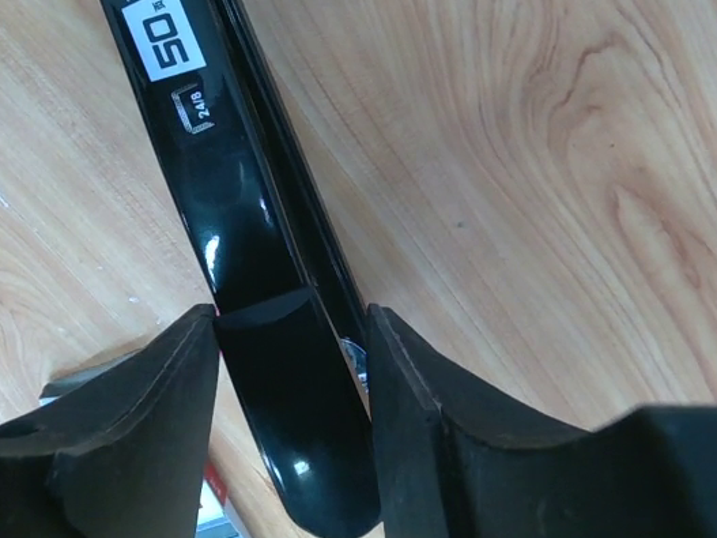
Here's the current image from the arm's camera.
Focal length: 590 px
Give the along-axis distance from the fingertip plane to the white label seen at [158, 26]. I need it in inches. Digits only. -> 1.5
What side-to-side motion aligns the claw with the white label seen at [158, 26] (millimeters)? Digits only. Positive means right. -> -24
